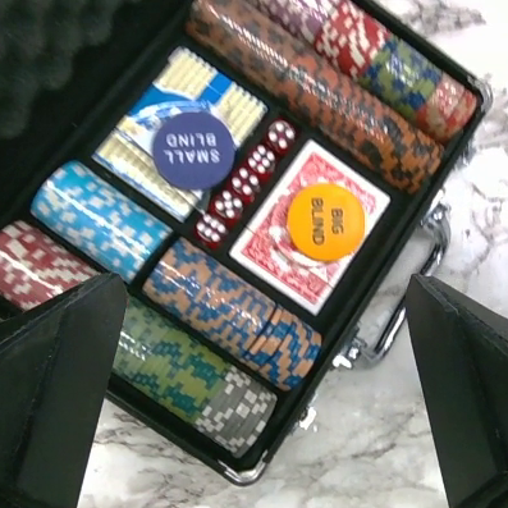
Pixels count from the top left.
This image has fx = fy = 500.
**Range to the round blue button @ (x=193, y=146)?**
About 29.2 cm.

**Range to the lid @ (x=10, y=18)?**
About 23.2 cm.

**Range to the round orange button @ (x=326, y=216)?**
About 30.5 cm.

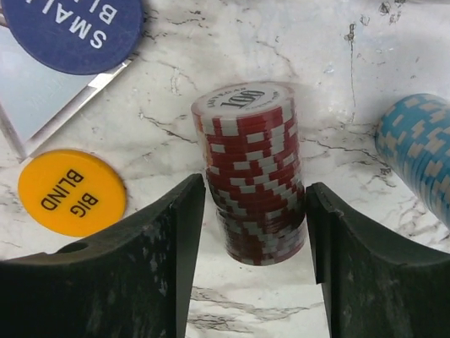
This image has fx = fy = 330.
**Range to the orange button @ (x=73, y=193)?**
About 15.8 cm.

